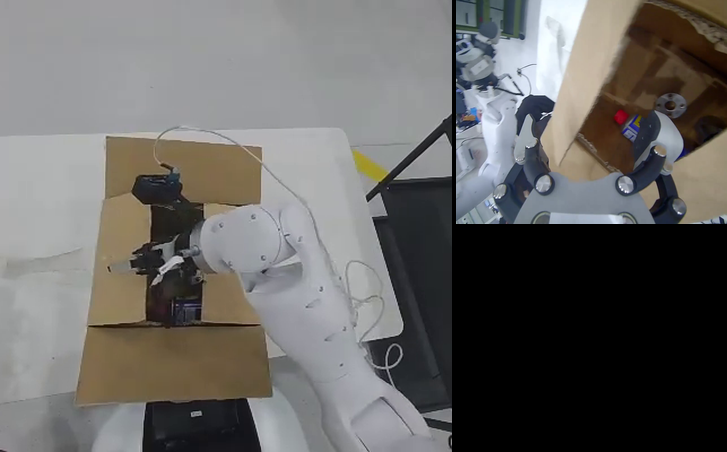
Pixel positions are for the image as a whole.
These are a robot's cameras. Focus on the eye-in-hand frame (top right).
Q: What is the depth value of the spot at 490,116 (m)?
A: 0.328 metres
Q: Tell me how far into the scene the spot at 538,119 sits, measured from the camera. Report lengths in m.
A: 0.797 metres
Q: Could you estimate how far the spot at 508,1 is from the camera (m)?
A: 1.054 metres
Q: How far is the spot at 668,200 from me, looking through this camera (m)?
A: 0.068 metres
